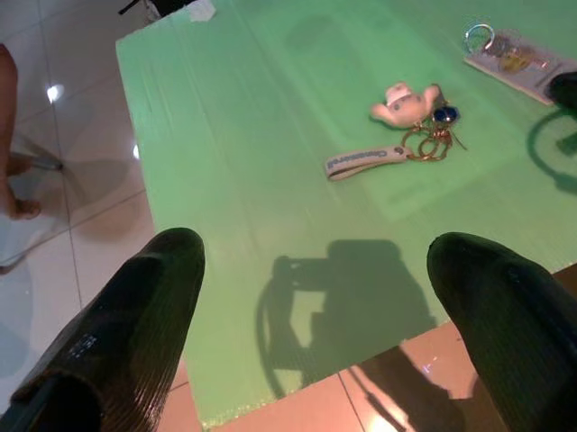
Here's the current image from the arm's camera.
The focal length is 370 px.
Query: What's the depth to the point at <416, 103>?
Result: 28.5 centimetres
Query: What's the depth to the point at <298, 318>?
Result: 25.8 centimetres
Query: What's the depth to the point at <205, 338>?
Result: 26.4 centimetres
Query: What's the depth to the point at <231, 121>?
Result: 35.3 centimetres
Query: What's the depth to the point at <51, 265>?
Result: 91.9 centimetres
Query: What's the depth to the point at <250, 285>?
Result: 27.5 centimetres
